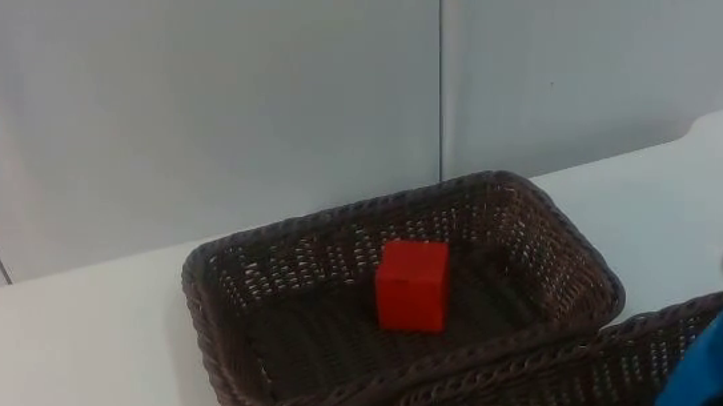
Prompt: How much is the width of the red cube at pixel (412, 280)?
Response: 52 mm

